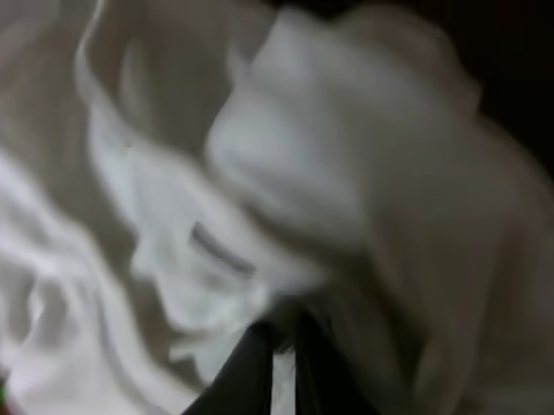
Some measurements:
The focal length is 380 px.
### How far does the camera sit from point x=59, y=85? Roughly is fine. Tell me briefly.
Measured from the camera, point x=59, y=85 is 4 inches away.

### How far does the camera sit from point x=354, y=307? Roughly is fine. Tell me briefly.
Measured from the camera, point x=354, y=307 is 3 inches away.

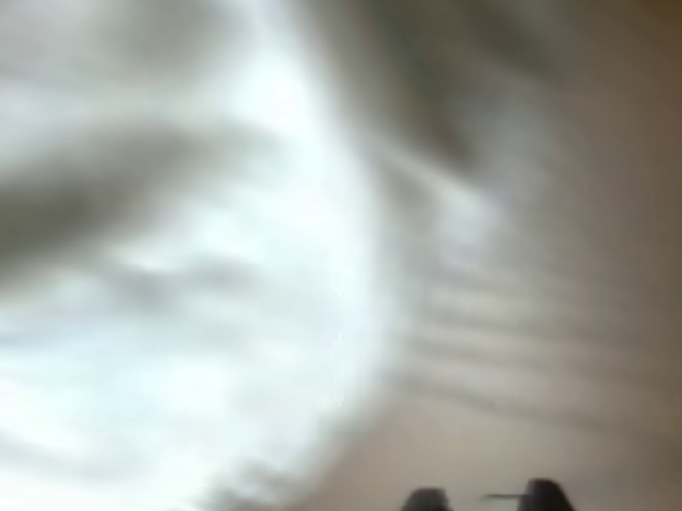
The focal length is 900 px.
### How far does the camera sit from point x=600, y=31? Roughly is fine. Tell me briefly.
Measured from the camera, point x=600, y=31 is 6 inches away.

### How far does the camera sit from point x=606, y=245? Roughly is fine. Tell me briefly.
Measured from the camera, point x=606, y=245 is 6 inches away.

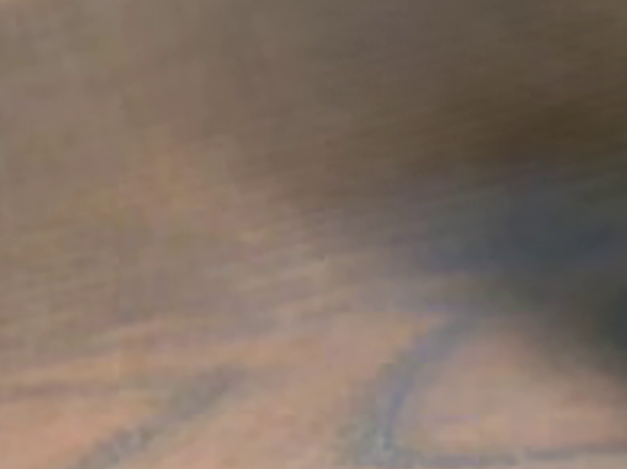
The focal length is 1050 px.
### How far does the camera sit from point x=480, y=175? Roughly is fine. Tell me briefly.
Measured from the camera, point x=480, y=175 is 15 inches away.

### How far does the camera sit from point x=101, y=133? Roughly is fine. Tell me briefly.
Measured from the camera, point x=101, y=133 is 16 inches away.

